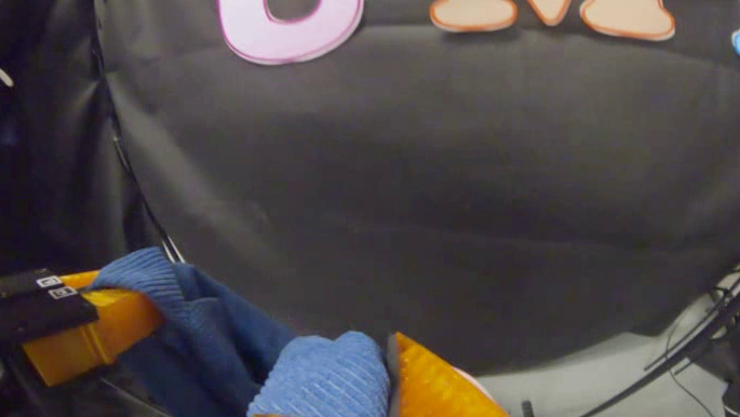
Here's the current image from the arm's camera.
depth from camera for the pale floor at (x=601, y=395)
0.713 m
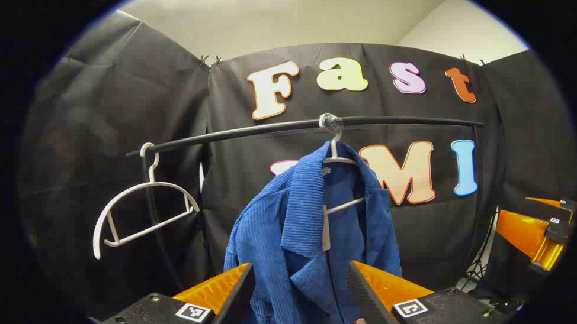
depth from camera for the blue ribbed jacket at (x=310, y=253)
0.196 m
